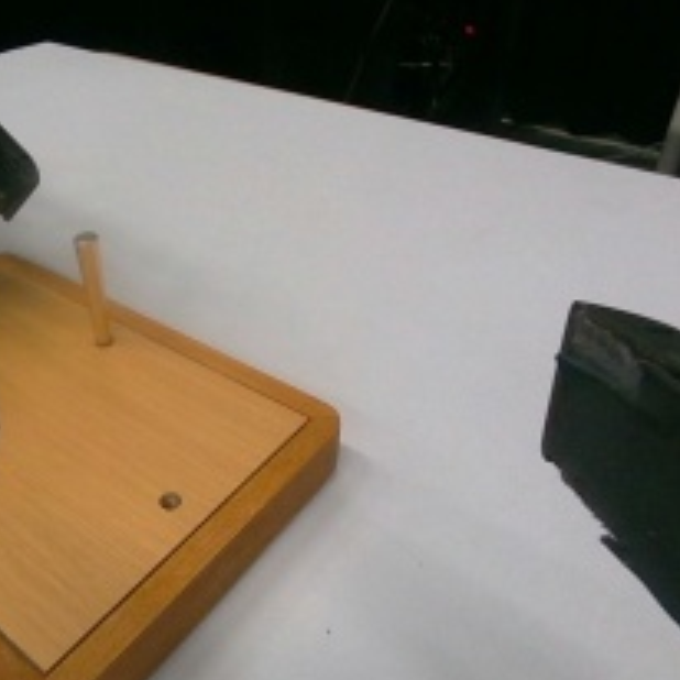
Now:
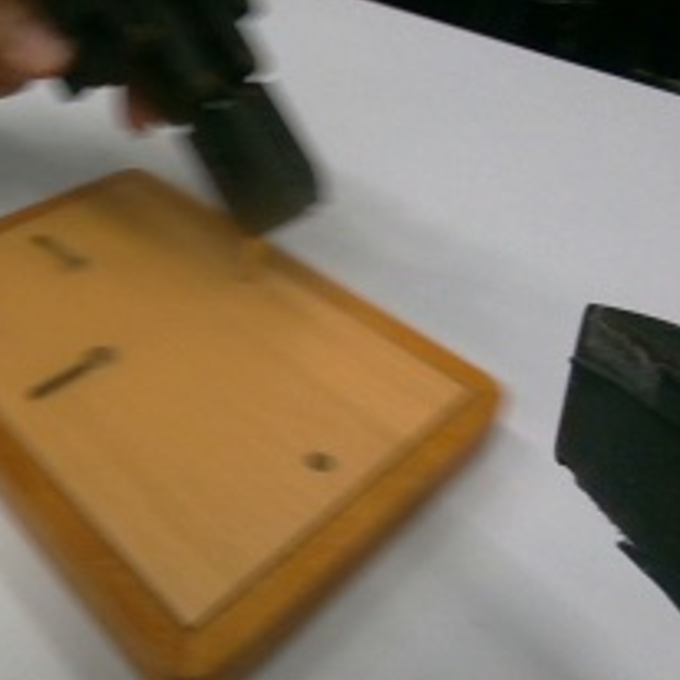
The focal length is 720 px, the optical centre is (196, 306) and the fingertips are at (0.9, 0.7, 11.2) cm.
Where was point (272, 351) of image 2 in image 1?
[127, 406]
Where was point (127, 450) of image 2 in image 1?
out of view
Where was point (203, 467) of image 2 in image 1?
[59, 520]
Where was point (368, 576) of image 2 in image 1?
[227, 603]
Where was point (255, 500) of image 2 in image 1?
[109, 544]
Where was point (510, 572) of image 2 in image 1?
[359, 580]
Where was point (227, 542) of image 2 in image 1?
[81, 587]
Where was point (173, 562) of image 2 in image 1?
[29, 613]
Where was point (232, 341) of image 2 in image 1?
[90, 401]
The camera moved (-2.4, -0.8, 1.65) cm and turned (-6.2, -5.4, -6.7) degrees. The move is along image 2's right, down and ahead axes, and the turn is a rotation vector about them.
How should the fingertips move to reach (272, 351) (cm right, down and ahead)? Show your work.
In image 1: (127, 406)
Lens distortion: small
Without the rotation = (127, 406) rotated by (6.2, 5.4, 6.7) degrees = (189, 323)
Parallax in x = 189 - 272 = -83 px
Pixels from centre = 189 - 196 = -7 px
Depth = (focal length * move right - pixels from centre * move ahead) / parallax = (720 * (-2.4) - (-7) * 1.65) / (-83) = (-1728 - (-11.55)) / (-83) = -1716.45 / (-83) = 20.7 cm
Right of the camera = (x - centre x) * depth / focal length = (272 - 196) * 20.7 / 720 = 2.2 cm
Down from the camera = (y - centre y) * depth / focal length = (351 - 306) * 20.7 / 720 = 1.3 cm
From the fingertips = (right, down, depth) - fingertips = (2.2, 1.3, 20.7) - (0.9, 0.7, 11.2) = (1.3, 0.6, 9.5) cm
Is that point where the fingertips would close? no
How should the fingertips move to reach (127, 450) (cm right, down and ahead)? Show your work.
In image 1: out of view, so can't triangulate
Depth by eye ~ 18.1 cm
Right of the camera = (x - centre x) * depth / focal length = (127 - 196) * 18.1 / 720 = -1.7 cm
Down from the camera = (y - centre y) * depth / focal length = (450 - 306) * 18.1 / 720 = 3.6 cm
From the fingertips = (right, down, depth) - fingertips = (-1.7, 3.6, 18.1) - (0.9, 0.7, 11.2) = (-2.6, 2.9, 6.9) cm
Is that point where the fingertips would close? no
